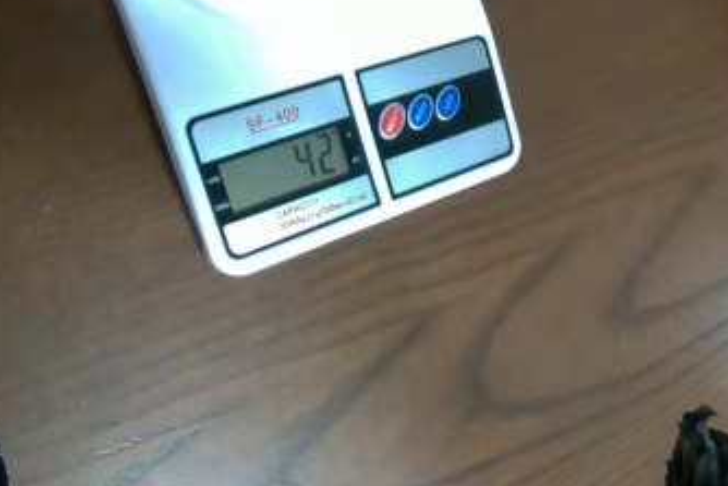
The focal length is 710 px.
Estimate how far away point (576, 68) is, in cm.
36.2
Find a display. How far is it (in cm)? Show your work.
Pixel: (301, 162)
Opposite edges: (228, 188), (343, 148)
Apparent span = √((343 - 228)² + (188 - 148)²) = 122 px
Real span ≈ 5.0 cm
Depth = focal length · real span / apparent span = 710 · 5.0 / 122 = 29.1 cm
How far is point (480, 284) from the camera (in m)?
0.33
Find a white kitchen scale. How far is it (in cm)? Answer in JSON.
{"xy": [321, 68], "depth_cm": 28.2}
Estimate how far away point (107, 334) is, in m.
0.26
